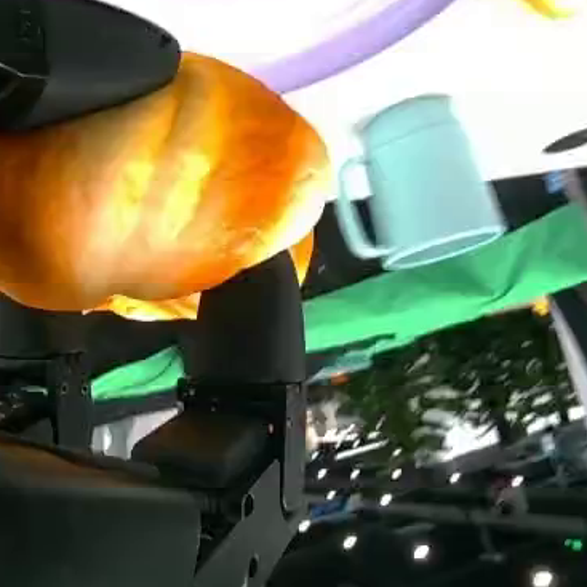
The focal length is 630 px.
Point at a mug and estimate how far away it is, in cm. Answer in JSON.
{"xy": [435, 213], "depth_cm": 40.5}
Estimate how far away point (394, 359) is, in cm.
437.1
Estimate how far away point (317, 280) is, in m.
0.90
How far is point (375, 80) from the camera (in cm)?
36.4
